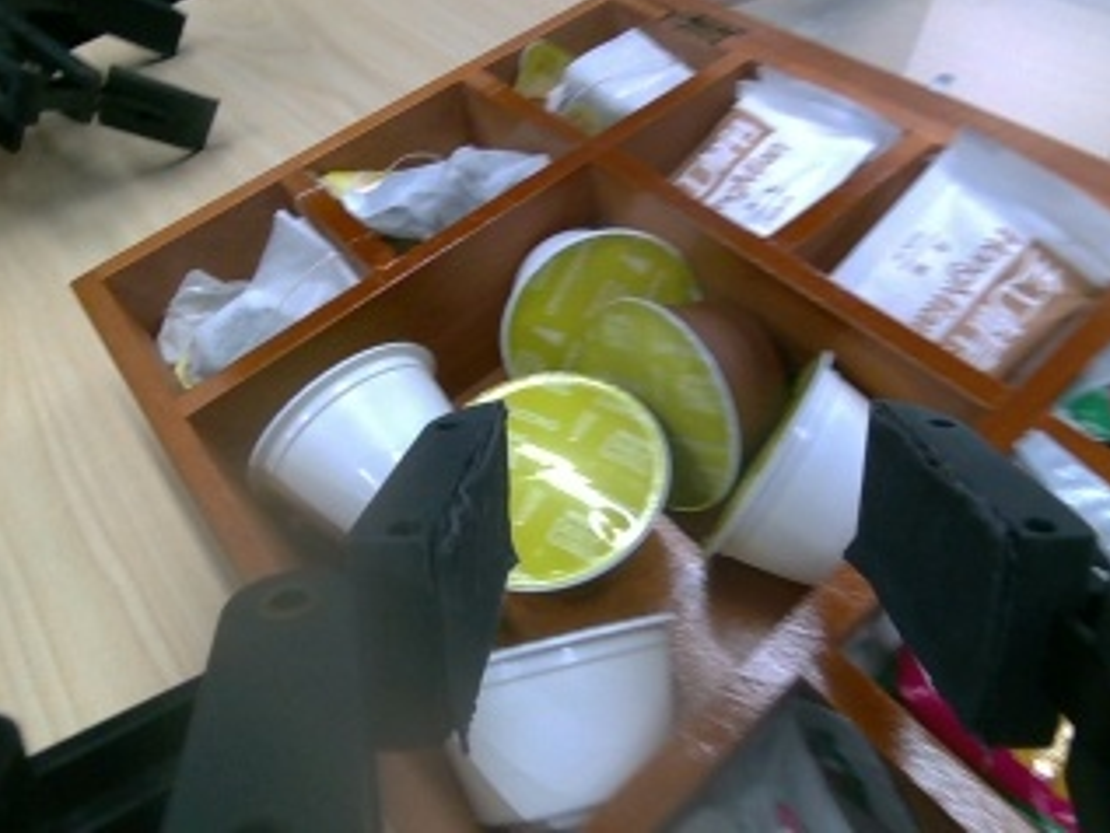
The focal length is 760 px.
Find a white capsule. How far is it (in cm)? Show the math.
Position in the image: (793, 477)
Edge pixels: (762, 569), (863, 397)
Apparent size = sqrt((863 - 762)^2 + (569 - 397)^2) = 199 px
Actual size: about 4.1 cm
Depth = focal length * actual size / apparent size = 760 * 4.1 / 199 = 15.7 cm
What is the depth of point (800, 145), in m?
0.213
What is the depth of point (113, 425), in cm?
23.7
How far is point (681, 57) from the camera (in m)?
0.241
